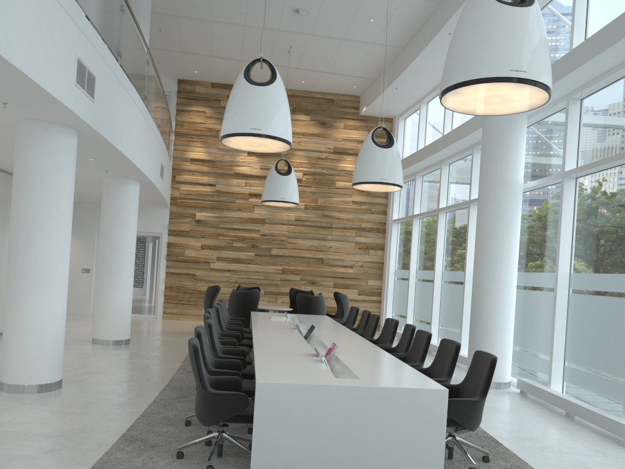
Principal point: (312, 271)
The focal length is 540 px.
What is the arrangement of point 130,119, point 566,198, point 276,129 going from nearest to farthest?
1. point 276,129
2. point 566,198
3. point 130,119

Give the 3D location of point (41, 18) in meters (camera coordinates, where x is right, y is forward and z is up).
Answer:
(-2.41, 4.82, 2.26)

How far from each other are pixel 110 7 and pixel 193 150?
8340 millimetres

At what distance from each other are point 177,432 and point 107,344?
543 cm

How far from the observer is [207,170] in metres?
15.1

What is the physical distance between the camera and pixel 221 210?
15200mm

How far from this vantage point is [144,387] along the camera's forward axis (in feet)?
22.3

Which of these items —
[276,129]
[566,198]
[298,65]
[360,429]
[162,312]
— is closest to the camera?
[360,429]

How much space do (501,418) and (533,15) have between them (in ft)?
14.4

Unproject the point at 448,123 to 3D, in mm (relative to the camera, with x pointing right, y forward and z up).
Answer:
(3081, 12224, 3363)

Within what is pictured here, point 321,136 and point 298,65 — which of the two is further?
point 321,136

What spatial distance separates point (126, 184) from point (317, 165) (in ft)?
21.8

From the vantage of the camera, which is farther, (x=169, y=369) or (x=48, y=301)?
(x=169, y=369)

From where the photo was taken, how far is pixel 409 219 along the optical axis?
1420 centimetres

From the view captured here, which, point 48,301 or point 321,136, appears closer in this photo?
point 48,301

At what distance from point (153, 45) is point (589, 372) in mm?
11521

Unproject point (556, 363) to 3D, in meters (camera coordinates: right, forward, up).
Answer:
(3.39, 7.50, -1.27)

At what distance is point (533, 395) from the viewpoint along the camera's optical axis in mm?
7528

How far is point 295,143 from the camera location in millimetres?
15346

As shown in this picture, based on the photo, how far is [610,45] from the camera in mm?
6026

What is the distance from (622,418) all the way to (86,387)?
20.4 feet

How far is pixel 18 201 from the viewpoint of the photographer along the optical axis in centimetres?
614

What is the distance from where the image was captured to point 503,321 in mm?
8170
